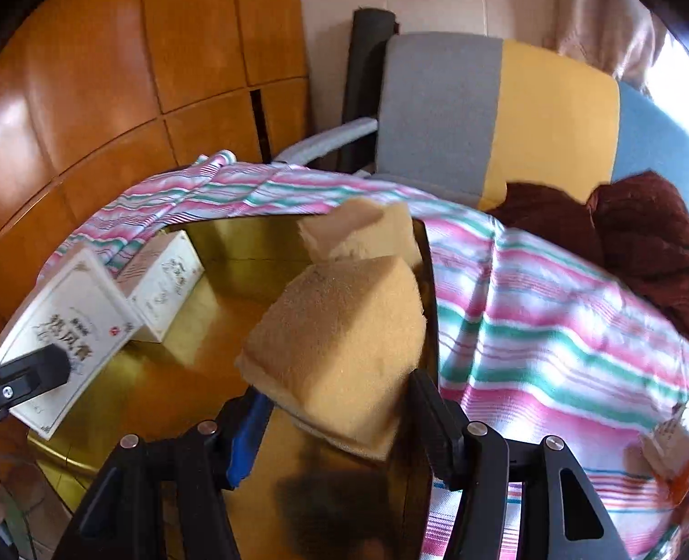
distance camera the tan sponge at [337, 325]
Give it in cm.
9.1
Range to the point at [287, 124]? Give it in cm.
110.0
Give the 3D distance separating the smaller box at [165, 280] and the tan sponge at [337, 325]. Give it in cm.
19.9
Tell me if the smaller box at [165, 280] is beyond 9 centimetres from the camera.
yes
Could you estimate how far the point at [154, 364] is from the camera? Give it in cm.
19.0
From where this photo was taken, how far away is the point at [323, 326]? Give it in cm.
9.1
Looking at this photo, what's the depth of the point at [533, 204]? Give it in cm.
38.6
